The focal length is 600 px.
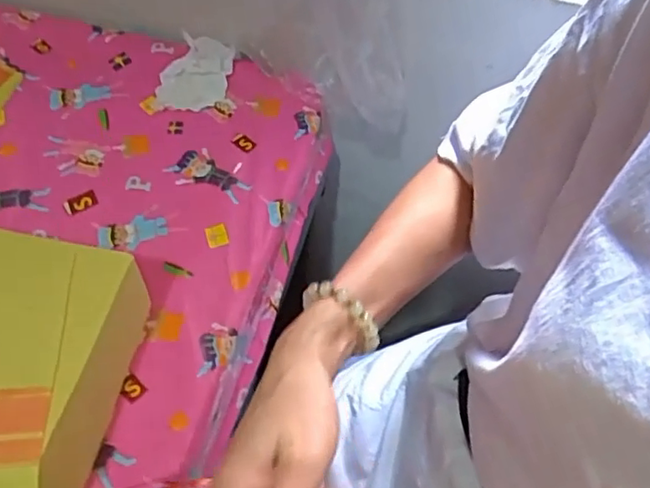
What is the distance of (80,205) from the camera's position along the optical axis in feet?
1.724

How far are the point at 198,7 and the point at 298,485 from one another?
49.0cm

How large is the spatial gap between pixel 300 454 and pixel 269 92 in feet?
1.333

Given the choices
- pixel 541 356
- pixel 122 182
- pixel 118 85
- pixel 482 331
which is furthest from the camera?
pixel 118 85

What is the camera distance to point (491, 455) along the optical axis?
348mm

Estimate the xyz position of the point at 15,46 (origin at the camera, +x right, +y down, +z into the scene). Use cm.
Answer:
(-32.7, -20.9, 62.5)

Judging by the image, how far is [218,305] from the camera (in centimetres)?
48.1

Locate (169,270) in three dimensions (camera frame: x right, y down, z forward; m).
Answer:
(-0.128, 0.022, 0.493)

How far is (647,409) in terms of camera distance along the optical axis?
0.675 feet

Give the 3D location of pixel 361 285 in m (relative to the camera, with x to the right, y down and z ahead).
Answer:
(0.022, 0.025, 0.370)

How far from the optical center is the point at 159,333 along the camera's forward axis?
1.538ft

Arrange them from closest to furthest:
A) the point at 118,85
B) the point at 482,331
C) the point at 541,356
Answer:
the point at 541,356
the point at 482,331
the point at 118,85

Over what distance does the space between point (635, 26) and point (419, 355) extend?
14.85 inches

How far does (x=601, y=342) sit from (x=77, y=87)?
0.546 metres

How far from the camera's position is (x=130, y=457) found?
0.417 metres

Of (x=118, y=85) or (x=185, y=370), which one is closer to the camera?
(x=185, y=370)

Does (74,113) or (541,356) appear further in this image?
(74,113)

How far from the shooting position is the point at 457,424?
459 millimetres

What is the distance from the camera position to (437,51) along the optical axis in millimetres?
543

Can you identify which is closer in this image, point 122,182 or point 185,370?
point 185,370

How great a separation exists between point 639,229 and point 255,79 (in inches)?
17.76

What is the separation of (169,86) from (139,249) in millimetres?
177

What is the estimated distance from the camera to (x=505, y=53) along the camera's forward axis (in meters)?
0.548
